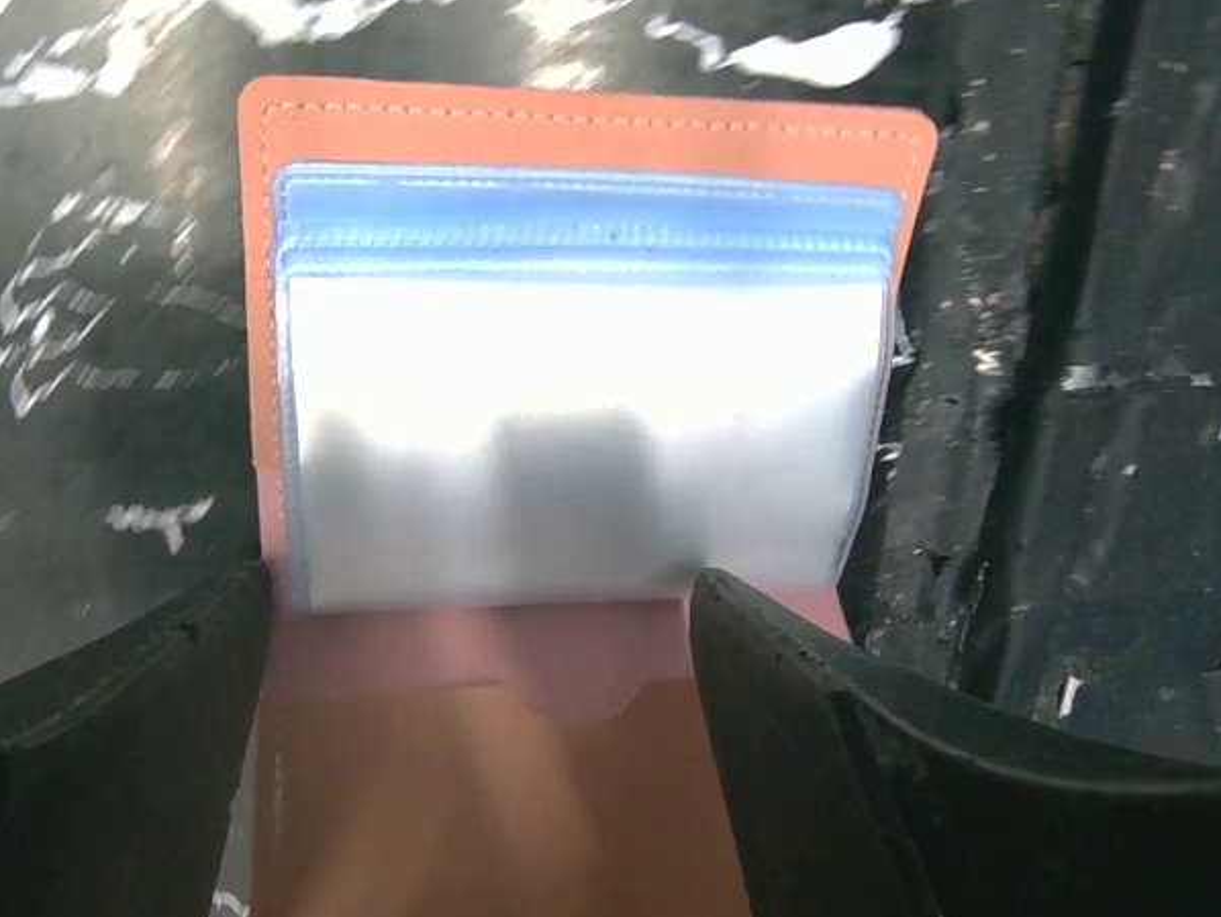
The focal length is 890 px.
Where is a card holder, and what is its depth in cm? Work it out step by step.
Position in the image: (584, 342)
Endpoints: (279, 386), (879, 402)
Size in pixels = √((879 − 279)² + (402 − 386)²) = 600 px
True size ≈ 10.1 cm
Depth = focal length × true size ÷ size in pixels = 890 × 10.1 ÷ 600 = 15.0 cm
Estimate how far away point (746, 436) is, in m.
0.15
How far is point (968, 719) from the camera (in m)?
0.08
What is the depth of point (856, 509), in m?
0.16
